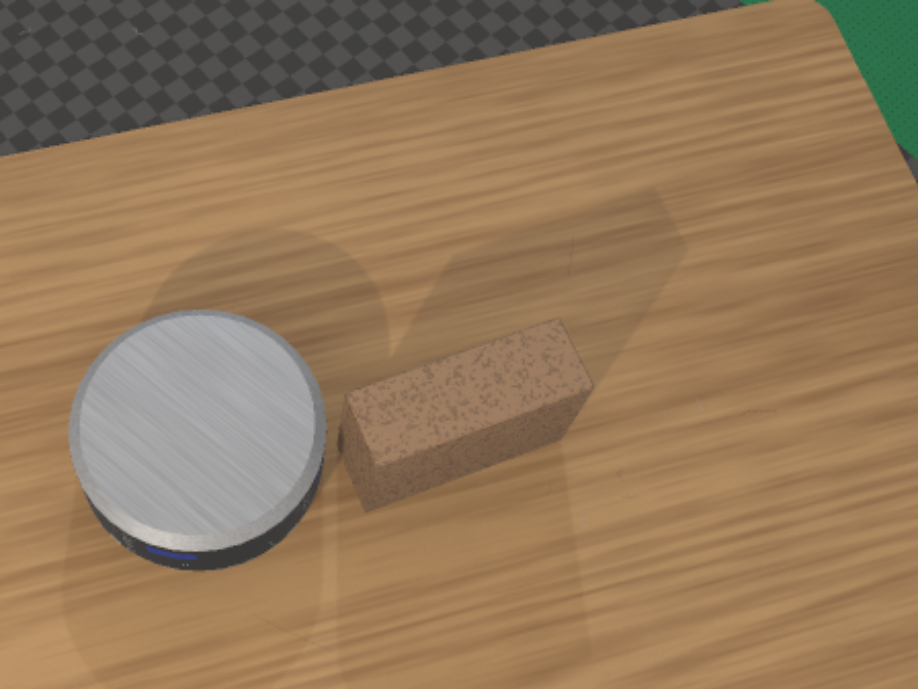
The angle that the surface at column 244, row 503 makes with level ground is 0 deg.
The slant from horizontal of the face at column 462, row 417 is 0 deg.
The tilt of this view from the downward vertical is 25 deg.
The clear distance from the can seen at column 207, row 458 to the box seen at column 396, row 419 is 0.2 inches.
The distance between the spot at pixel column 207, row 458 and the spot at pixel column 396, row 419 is 2.5 inches.
